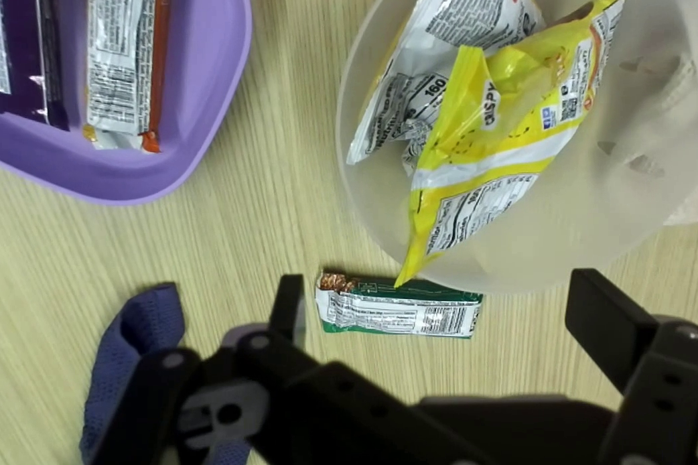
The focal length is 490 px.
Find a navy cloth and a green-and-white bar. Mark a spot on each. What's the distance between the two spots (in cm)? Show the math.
Navy cloth: pixel (132, 327), depth ≈ 37.4 cm
Green-and-white bar: pixel (401, 309), depth ≈ 36.9 cm
Offset in the image plane ≈ 20.6 cm
Depth offset = 37.4 − 36.9 = 0.5 cm
Distance = √(offset in the image plane² + depth offset²) = √(20.6² + 0.5²) = 20.6 cm
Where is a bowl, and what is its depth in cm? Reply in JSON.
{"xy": [582, 214], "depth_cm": 32.8}
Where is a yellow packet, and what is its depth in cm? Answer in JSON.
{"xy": [501, 154], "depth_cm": 22.5}
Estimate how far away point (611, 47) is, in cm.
30.3
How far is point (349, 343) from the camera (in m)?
0.411
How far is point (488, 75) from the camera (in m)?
0.183
